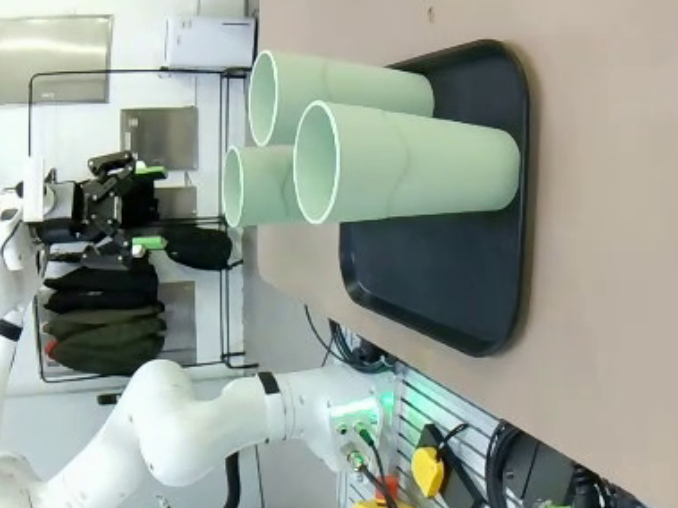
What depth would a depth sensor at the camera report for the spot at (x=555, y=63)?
445 mm.
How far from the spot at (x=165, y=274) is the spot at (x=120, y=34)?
1682 mm.
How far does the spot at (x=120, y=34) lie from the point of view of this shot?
4071 mm.
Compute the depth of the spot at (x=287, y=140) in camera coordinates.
555 mm.
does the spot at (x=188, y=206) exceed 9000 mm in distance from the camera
Nope.
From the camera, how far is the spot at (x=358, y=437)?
993 mm.
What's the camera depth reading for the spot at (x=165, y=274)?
4245 mm.
